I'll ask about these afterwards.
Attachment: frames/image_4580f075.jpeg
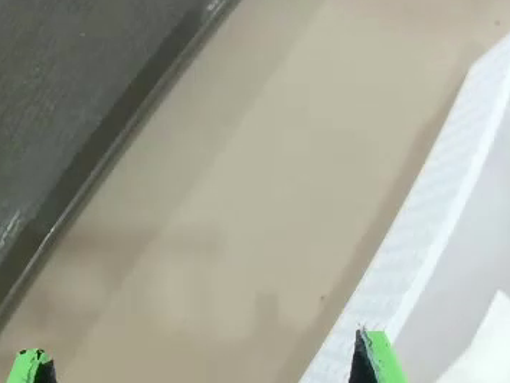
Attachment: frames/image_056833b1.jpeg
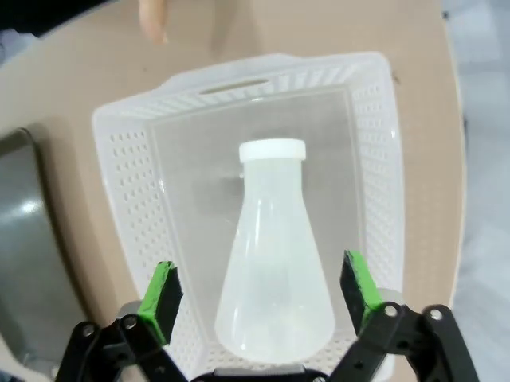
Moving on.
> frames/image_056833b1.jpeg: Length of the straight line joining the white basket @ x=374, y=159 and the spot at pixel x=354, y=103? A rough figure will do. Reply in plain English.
Somewhere around 6 cm.
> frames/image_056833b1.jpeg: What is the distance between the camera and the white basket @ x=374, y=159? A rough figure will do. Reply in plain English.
Maybe 21 cm.
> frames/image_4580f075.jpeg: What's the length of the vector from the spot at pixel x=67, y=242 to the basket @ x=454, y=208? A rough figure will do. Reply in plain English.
17 cm or so.
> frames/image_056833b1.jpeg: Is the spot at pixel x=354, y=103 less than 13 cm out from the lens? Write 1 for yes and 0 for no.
0
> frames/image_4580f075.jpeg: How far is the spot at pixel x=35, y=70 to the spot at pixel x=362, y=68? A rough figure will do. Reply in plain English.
They're about 17 cm apart.
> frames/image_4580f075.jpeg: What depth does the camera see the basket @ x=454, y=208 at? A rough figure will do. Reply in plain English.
About 20 cm.
